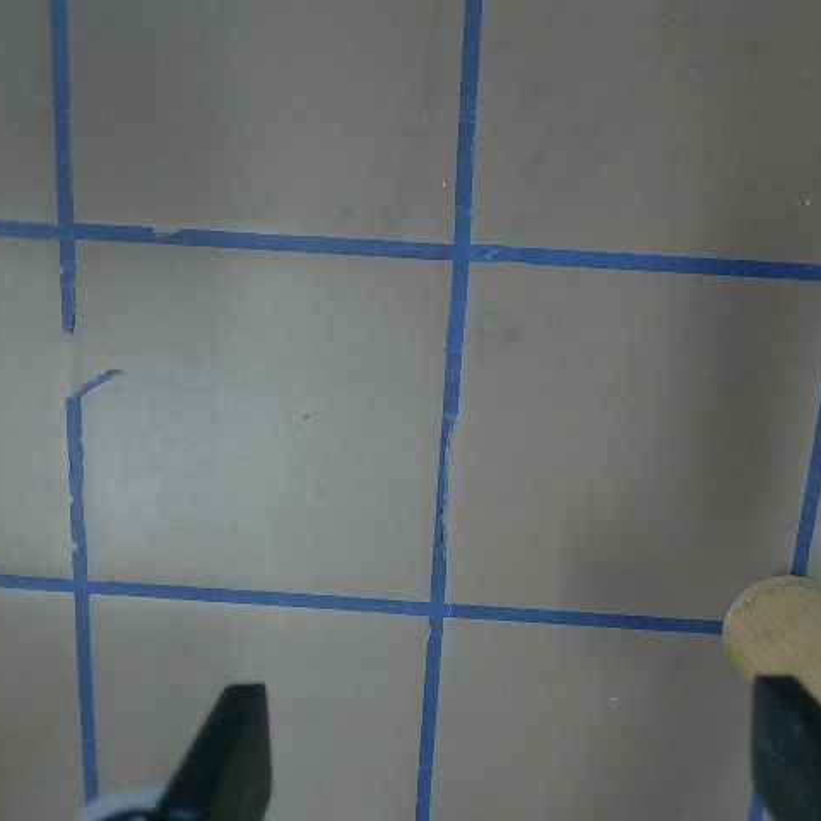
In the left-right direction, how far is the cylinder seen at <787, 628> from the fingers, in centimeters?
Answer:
right by 19.0 centimeters
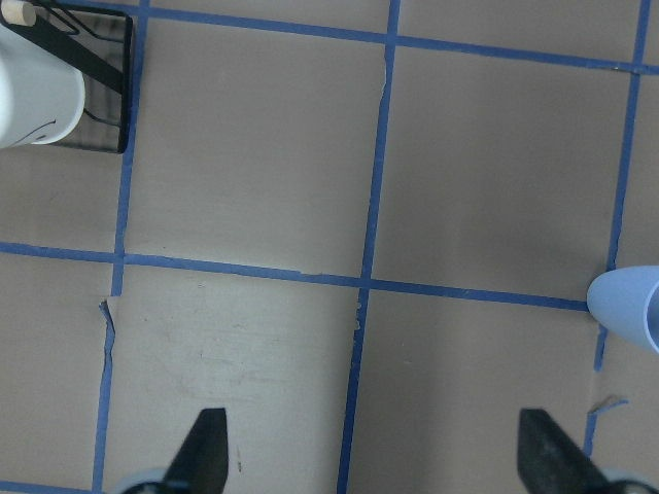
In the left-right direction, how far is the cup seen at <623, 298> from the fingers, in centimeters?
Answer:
right by 23.2 centimeters
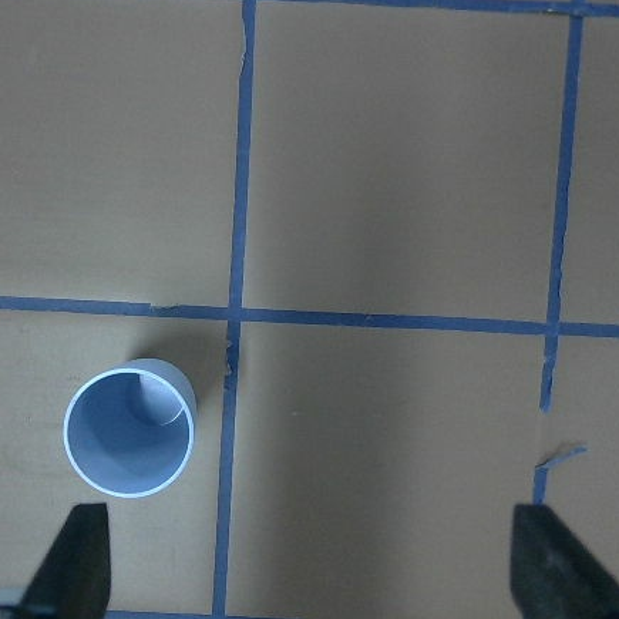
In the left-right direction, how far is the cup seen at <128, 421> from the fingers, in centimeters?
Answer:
left by 10.8 centimeters
